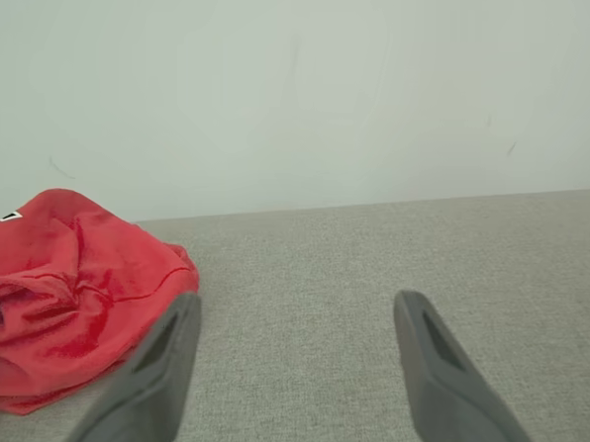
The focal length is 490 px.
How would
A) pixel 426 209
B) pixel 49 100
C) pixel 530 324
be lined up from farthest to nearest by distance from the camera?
pixel 49 100, pixel 426 209, pixel 530 324

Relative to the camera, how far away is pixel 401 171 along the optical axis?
2.111ft

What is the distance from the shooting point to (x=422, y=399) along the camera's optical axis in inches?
3.46

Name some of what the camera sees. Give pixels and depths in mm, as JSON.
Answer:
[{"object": "wall", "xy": [291, 44], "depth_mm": 589}]

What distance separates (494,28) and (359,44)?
0.154 metres

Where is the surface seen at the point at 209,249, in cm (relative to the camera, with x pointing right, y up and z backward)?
(-7.1, -2.4, -40.2)

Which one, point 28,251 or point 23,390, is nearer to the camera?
point 23,390

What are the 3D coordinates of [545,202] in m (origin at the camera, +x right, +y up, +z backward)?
(0.229, 0.017, -0.448)

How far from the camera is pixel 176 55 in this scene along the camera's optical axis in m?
0.593

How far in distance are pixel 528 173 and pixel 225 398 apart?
1.804 ft

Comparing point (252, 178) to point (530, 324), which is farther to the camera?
point (252, 178)

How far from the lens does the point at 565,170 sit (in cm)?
64.5

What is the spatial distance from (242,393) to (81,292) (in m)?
0.116

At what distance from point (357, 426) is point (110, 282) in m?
0.175

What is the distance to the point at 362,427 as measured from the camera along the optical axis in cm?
21.9

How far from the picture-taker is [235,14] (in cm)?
57.8

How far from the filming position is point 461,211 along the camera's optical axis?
43.8 centimetres

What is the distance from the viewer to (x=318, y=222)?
43.6 centimetres
